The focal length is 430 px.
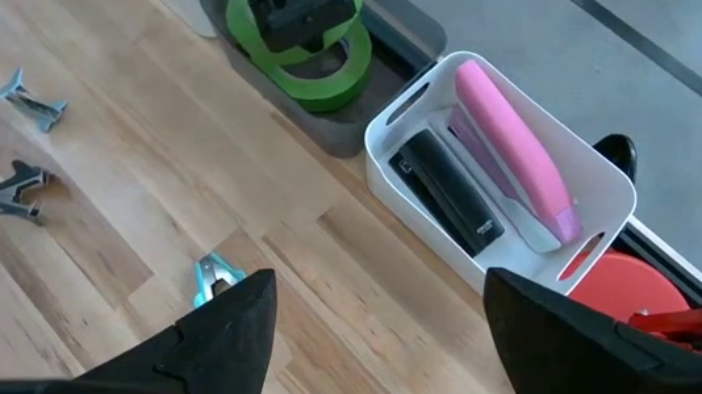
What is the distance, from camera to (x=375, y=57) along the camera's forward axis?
461mm

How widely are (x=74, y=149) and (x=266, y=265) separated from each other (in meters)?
0.22

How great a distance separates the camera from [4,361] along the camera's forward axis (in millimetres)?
335

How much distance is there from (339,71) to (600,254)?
0.28 meters

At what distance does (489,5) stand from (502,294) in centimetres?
175.1

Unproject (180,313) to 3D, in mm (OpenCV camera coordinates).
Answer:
(-146, 100, 358)

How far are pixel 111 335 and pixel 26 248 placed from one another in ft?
0.37

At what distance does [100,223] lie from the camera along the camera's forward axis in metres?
0.38

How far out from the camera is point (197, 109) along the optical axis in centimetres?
42.7

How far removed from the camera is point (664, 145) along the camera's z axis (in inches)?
57.15

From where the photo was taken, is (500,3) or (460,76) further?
(500,3)

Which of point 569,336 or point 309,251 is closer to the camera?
point 569,336

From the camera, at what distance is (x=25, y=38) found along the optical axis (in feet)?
1.45

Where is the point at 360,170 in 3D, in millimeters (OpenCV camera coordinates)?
(9, -26, 416)

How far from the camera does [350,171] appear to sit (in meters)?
0.41

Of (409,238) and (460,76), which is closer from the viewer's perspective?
(460,76)

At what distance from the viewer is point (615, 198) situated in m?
0.34
